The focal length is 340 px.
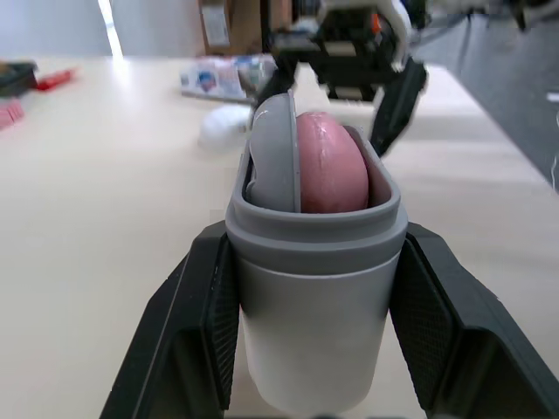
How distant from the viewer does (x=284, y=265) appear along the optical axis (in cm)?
7.0

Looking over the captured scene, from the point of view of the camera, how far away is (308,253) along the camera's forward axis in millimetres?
67

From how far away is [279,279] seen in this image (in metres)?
0.072

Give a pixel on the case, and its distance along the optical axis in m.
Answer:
(314, 306), 0.074 m

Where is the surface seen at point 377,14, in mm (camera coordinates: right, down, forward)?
(60, -120, 210)

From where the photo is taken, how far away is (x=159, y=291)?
0.066m

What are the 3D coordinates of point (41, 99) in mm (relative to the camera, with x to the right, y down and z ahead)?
(-314, -144, 444)

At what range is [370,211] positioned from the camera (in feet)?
0.222

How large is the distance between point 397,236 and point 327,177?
2.0 centimetres

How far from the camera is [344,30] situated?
0.713ft

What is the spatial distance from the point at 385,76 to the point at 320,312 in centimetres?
19.2

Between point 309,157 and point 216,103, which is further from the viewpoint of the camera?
point 216,103

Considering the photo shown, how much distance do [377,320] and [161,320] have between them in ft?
0.169

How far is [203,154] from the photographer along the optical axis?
0.297 m

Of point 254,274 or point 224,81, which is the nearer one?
point 254,274

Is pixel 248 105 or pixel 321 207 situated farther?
pixel 248 105

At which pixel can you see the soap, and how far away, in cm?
(331, 166), 7.9 cm

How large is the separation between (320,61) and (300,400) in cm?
21.1

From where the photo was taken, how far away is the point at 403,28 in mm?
205
